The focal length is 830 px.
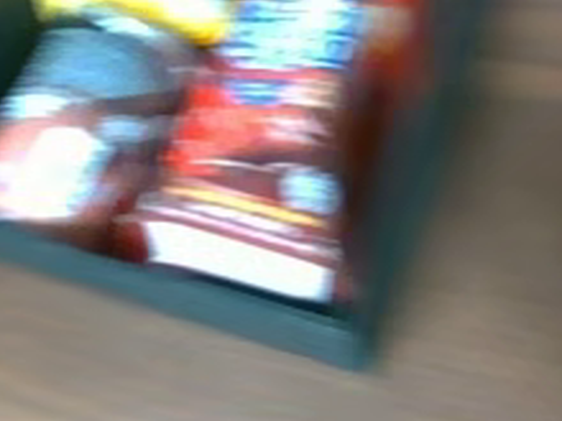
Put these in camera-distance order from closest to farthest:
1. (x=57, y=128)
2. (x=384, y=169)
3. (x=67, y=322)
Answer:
1. (x=384, y=169)
2. (x=57, y=128)
3. (x=67, y=322)

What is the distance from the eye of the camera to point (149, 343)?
1.184 ft

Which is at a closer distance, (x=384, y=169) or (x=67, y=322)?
(x=384, y=169)

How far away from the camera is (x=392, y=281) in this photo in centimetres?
35.2

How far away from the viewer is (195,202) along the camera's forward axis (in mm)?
285

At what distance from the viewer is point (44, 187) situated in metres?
0.32

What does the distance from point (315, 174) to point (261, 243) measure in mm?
29

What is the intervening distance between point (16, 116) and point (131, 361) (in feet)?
0.39

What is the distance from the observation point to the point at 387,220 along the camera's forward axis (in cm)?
28.6

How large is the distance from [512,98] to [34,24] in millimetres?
216

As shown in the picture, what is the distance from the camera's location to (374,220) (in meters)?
0.29

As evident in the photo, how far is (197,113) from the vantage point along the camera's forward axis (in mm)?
296

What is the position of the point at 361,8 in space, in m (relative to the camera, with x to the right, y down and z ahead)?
(0.027, -0.070, 0.302)

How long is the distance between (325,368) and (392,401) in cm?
2.9

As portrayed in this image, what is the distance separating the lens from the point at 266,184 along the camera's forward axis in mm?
283

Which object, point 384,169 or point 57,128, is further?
point 57,128

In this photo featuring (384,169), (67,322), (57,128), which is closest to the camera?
(384,169)

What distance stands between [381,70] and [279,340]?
0.11 m

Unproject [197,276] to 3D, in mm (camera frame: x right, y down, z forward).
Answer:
(-30, 23, 291)

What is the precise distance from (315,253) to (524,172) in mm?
125

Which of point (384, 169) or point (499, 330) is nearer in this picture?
point (384, 169)

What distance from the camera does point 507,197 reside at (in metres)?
0.36

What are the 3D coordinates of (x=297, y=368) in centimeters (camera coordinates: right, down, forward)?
(0.6, 6.6, 34.7)
